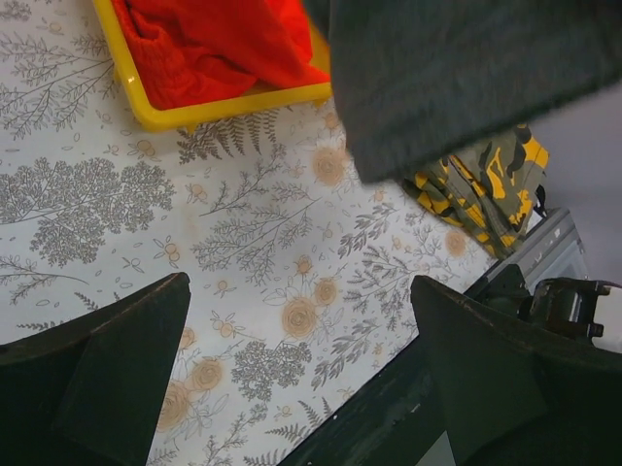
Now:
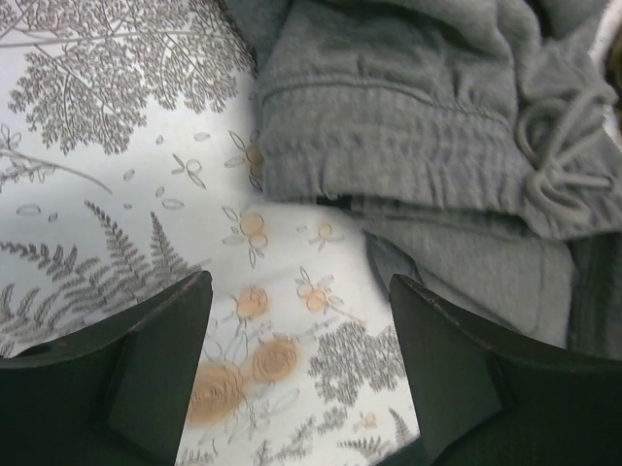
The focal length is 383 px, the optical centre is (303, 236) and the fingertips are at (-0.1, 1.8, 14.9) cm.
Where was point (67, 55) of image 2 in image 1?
[59, 217]
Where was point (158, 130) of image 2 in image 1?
[112, 246]
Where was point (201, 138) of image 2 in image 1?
[137, 245]
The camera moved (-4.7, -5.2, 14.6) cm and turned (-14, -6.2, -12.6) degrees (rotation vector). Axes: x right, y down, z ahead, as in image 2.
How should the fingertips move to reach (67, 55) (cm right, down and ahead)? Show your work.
Match in image 1: (59, 217)
Lens distortion: small
With the camera's turn undone = (59, 217) rotated by (14, 6.2, 12.6) degrees = (121, 75)
Parallax in x = 121 - 67 = 54 px
Pixels from centre = 121 - 303 = -182 px
Depth = (focal length * move right - pixels from centre * move ahead) / parallax = (383 * (-4.7) - (-182) * 14.6) / 54 = (-1800.1 - (-2657.2)) / 54 = 857.1 / 54 = 15.9 cm
Right of the camera: about -10.0 cm
Down from the camera: about -7.6 cm
Offset = (right, down, depth) - fingertips = (-10.0, -7.6, 15.9) - (-0.1, 1.8, 14.9) = (-9.9, -9.4, 1.0) cm
Would the fingertips close on that exact spot? no
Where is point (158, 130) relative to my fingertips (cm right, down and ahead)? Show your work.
Match in image 1: (112, 246)
Lens distortion: small
With the camera's turn undone = (112, 246) rotated by (14, 6.2, 12.6) degrees = (168, 116)
Parallax in y = 116 - 130 = -14 px
Pixels from centre = 116 - 236 = -120 px
Depth = (focal length * move down - pixels from centre * move ahead) / parallax = (383 * (-5.2) - (-120) * 14.6) / (-14) = (-1991.6 - (-1752)) / (-14) = -239.6 / (-14) = 17.1 cm
Right of the camera = (x - centre x) * depth / focal length = (158 - 303) * 17.1 / 383 = -6.5 cm
Down from the camera = (y - centre y) * depth / focal length = (130 - 236) * 17.1 / 383 = -4.7 cm
Offset = (right, down, depth) - fingertips = (-6.5, -4.7, 17.1) - (-0.1, 1.8, 14.9) = (-6.4, -6.5, 2.2) cm
Would the fingertips close on that exact spot? no
